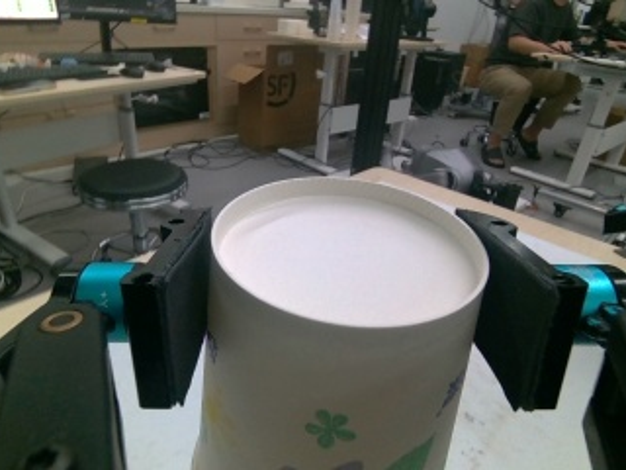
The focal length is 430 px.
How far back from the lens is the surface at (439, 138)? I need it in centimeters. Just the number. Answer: 334.9
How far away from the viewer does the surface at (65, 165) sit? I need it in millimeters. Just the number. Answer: 2283
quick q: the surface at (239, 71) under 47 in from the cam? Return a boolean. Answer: false
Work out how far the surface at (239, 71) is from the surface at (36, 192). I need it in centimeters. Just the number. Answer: 136.4
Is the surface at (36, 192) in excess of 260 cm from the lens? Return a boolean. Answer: false
